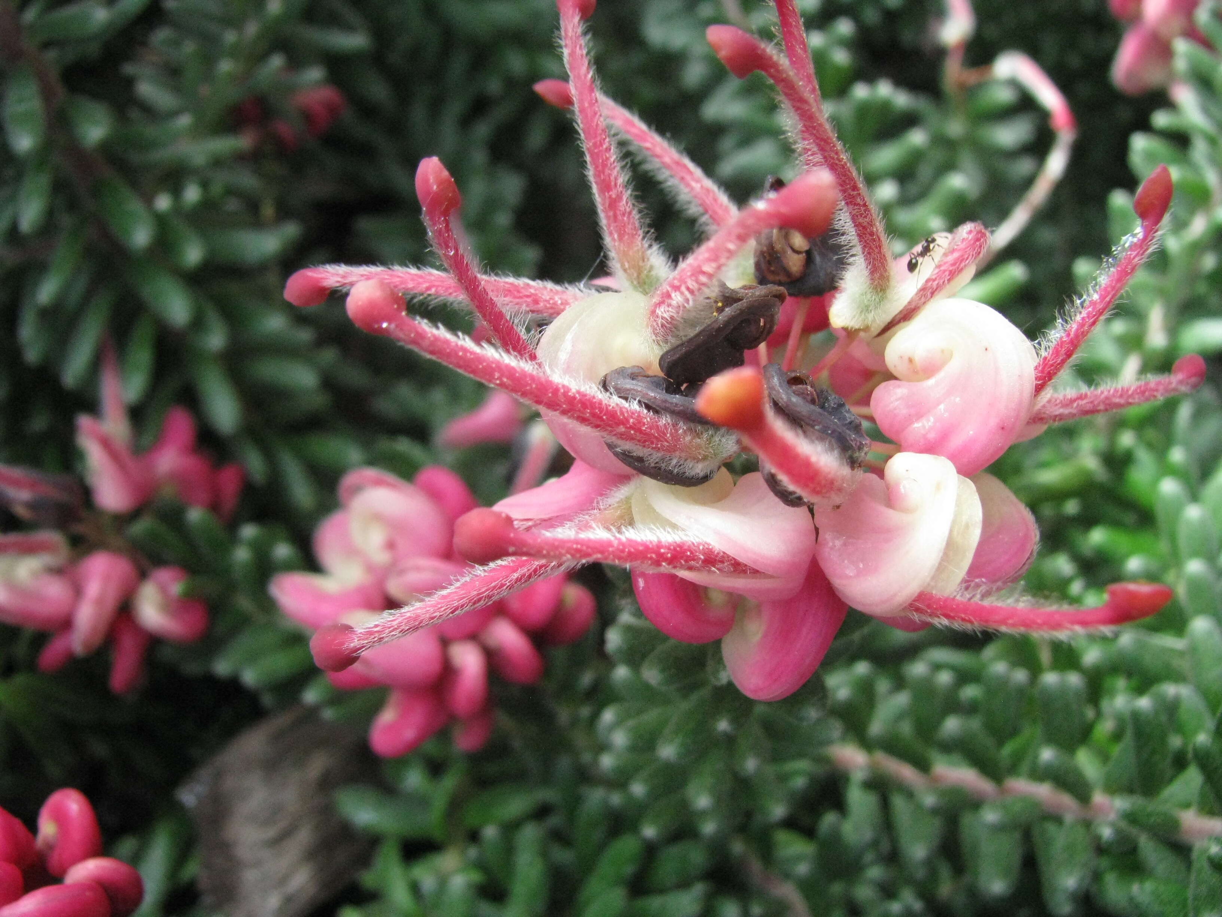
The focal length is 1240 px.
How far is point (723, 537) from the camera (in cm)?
6.5
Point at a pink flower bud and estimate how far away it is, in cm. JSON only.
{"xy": [957, 384], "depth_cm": 6.7}
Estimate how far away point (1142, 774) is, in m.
0.09
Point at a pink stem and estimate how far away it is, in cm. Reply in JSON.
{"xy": [518, 375], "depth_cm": 6.3}
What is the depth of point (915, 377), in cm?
6.9
